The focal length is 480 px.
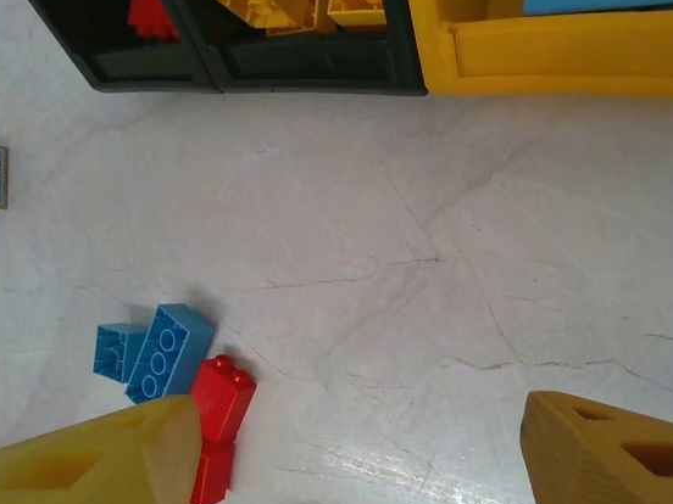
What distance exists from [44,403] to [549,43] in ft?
1.406

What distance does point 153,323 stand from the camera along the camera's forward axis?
11.56 inches

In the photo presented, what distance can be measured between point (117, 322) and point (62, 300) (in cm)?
7.3

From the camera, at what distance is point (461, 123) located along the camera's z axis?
220 mm

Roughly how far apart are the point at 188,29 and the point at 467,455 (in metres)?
0.242

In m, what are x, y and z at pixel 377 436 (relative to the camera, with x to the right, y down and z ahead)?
(0.020, 0.090, 0.235)

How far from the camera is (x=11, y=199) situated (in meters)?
0.434

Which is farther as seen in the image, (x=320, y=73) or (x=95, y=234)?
(x=95, y=234)

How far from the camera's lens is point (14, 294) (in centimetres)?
42.4

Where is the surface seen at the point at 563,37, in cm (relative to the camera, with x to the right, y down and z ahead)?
(7.8, -7.4, 15.9)

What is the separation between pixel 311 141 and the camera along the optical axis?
26.4 centimetres

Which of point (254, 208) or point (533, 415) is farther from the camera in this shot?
point (254, 208)

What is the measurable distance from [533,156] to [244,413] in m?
0.206

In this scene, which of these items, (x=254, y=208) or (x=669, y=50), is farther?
(x=254, y=208)

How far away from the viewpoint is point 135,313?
1.100 feet

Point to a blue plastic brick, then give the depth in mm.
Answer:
[168, 354], 291 mm

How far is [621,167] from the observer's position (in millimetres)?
185

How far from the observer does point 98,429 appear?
0.077 meters
